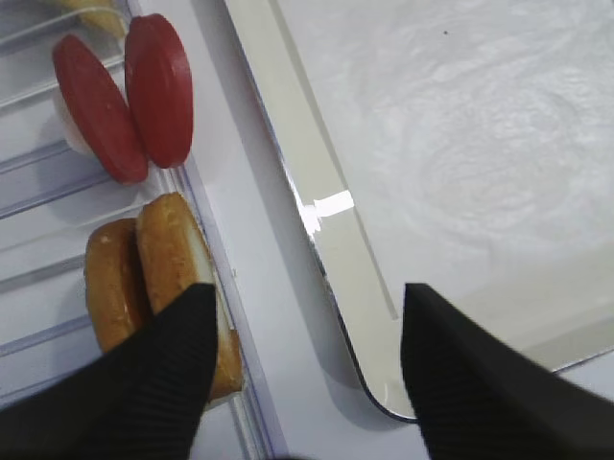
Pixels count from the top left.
Q: Checking: how far is the surface at column 401, row 61 from my camera right now in cm?
A: 30.3
Q: Is the surface at column 407, row 308 more in the foreground than the surface at column 327, row 304? (Y/N)
A: Y
Q: Depth reading at the surface at column 247, row 296 in cm?
A: 28.7
